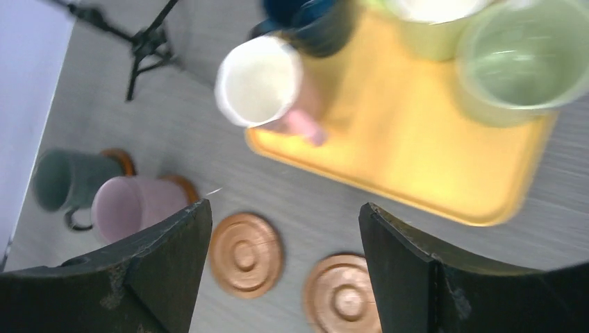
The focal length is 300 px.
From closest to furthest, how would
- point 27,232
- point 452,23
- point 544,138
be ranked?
point 452,23 < point 544,138 < point 27,232

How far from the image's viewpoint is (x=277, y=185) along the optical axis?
1.271 ft

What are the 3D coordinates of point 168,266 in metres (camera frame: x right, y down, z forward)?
(-0.039, 0.031, 0.096)

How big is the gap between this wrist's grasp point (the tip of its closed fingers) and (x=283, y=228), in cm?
23.9

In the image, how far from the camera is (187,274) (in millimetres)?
113

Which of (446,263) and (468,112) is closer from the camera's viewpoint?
(446,263)

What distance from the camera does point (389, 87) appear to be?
33.9 cm

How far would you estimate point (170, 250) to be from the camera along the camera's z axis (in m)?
0.098

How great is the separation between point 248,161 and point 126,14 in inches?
14.10

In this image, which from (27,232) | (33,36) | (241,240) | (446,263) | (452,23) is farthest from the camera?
(27,232)

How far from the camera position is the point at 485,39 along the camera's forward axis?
0.256 m

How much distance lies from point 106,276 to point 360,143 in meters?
0.313

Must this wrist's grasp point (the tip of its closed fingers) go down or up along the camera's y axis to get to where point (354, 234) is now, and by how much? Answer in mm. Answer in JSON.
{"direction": "down", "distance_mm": 57}

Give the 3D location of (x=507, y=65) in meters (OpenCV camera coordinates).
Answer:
(0.210, -0.102, 0.289)

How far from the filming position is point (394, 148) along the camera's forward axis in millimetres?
333

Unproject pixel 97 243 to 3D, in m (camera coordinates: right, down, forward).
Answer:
(-0.332, 0.125, 0.510)

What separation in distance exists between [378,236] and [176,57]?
453mm

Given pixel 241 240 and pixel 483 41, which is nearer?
pixel 483 41

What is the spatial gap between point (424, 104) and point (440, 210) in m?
0.115

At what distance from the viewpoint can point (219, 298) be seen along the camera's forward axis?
1.353ft

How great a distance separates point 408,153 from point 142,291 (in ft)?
0.996

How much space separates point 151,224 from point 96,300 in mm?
324

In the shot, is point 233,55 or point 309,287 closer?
point 233,55

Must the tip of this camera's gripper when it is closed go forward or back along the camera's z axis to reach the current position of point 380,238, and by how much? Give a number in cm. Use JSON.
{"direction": "back", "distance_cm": 3.5}

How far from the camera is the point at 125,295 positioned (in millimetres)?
72

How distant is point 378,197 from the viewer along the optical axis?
339 mm

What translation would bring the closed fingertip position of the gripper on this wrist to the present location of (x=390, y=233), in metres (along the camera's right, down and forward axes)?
(0.037, 0.004, -0.046)
